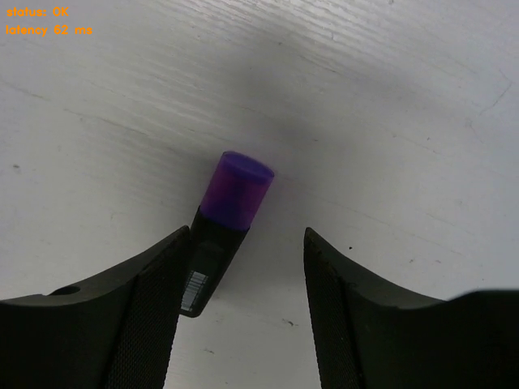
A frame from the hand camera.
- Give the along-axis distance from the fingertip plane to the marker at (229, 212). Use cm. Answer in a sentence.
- Along the tool axis, the marker at (229, 212) sits beyond the tool tip by 1.0 centimeters.
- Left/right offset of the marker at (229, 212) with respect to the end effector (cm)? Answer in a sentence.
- In the left-right direction, the marker at (229, 212) is displaced from the claw by 0.8 centimeters left.
